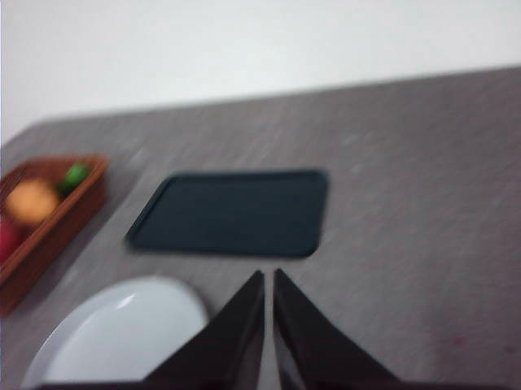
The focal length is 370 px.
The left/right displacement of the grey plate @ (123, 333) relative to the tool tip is fifteen centimetres to the left.
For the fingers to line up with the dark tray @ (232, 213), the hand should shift five centimetres to the left.
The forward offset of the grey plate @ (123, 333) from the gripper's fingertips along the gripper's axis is twenty-one centimetres.
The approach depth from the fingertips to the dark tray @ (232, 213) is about thirty-five centimetres.
